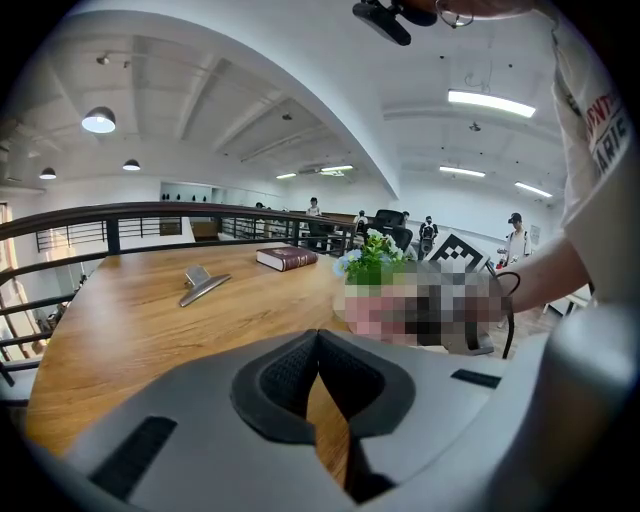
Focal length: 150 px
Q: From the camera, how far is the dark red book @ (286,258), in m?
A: 0.521 metres
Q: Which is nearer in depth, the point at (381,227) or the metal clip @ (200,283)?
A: the metal clip @ (200,283)
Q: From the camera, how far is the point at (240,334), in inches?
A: 8.3 inches
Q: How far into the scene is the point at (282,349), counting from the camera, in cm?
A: 7.3 centimetres
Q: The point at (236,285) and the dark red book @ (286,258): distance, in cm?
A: 20.0 centimetres
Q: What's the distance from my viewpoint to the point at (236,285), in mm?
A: 364 millimetres
